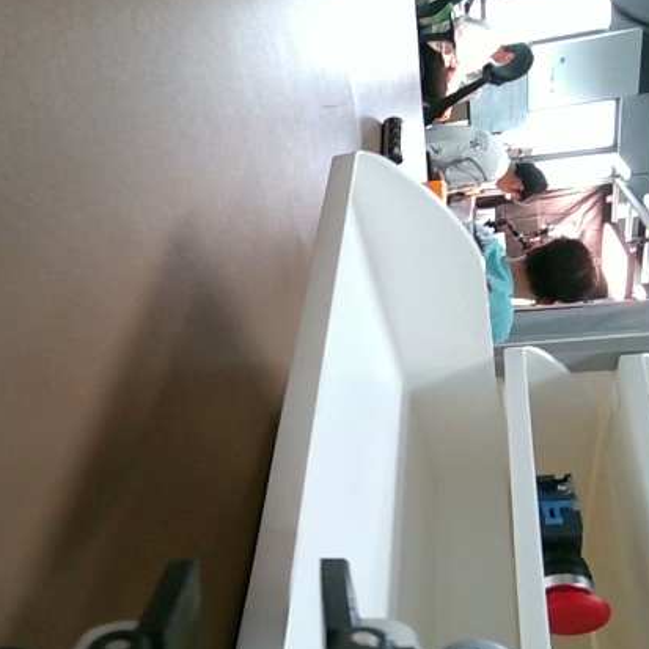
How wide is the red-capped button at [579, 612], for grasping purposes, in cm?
Roughly 3.0 cm.
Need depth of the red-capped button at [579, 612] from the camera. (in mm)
292 mm.
